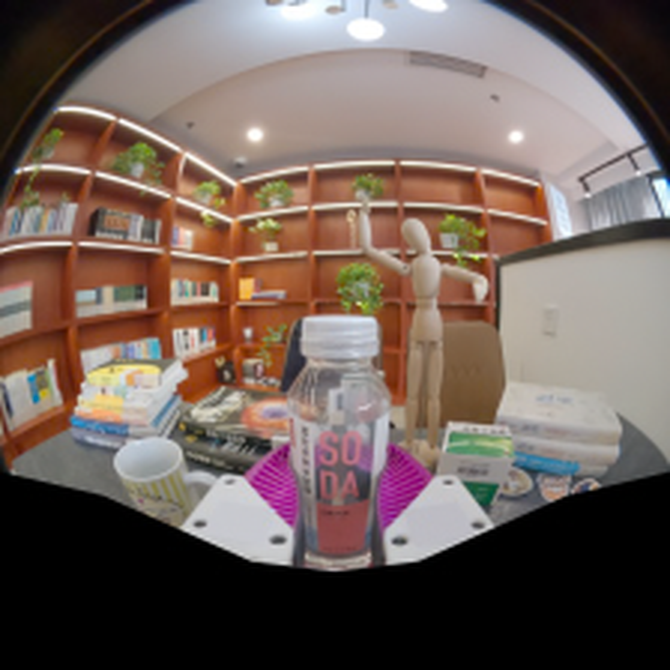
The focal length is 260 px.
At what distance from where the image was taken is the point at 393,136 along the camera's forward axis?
167.4 cm

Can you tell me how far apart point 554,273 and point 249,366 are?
253.7cm

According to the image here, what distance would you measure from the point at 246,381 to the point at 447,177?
278.7cm

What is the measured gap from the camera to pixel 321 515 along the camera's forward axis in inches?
3.69

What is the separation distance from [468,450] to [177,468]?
28.1 centimetres

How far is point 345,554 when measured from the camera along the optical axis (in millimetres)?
96

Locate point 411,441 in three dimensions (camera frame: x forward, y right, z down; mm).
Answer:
(335, 105, 151)

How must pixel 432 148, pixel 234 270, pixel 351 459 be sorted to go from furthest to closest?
pixel 234 270 → pixel 432 148 → pixel 351 459

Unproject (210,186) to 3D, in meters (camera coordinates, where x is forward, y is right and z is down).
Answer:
(1.773, -1.071, -1.248)

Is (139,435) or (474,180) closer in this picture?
(139,435)

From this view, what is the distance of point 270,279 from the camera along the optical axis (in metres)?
2.409

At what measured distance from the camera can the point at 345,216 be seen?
2.188m

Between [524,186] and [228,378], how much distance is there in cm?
354.3

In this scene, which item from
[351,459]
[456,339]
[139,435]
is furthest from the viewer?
[456,339]

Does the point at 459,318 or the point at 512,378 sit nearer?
the point at 512,378

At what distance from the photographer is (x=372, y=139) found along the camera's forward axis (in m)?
1.743

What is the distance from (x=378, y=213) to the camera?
2.101m

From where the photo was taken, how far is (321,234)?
2.250 meters

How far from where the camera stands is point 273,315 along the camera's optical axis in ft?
8.111

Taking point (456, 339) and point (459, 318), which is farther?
point (459, 318)

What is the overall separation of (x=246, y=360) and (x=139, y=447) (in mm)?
2471

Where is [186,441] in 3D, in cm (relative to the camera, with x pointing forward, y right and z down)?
(33.9, -23.7, 17.1)

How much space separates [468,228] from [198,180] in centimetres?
244.2
